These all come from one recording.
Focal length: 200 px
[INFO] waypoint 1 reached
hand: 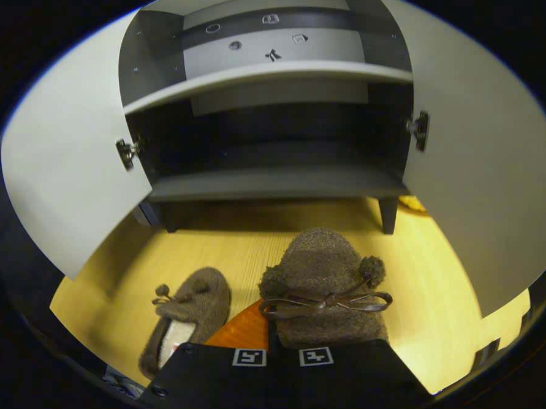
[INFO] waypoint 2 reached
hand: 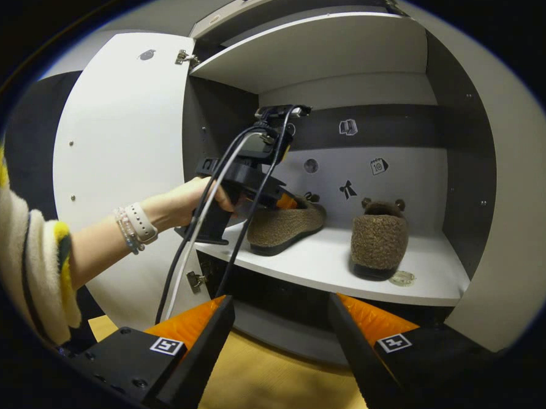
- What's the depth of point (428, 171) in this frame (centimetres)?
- ~32.6 centimeters.
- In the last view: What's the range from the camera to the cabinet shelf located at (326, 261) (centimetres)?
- ~27.4 centimeters.
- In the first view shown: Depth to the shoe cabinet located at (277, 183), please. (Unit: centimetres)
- ~31.5 centimeters.
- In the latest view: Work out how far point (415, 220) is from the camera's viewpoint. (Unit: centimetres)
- ~36.5 centimeters.
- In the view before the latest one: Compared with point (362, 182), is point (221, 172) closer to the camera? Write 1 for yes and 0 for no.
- 0
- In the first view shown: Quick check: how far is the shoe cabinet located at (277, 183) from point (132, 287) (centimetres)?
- ~37.7 centimeters.
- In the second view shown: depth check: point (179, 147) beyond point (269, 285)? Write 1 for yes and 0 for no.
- 0
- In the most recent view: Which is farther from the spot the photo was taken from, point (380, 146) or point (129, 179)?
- Point (380, 146).
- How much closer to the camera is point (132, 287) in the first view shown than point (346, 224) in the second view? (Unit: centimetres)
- 15.9 centimeters.
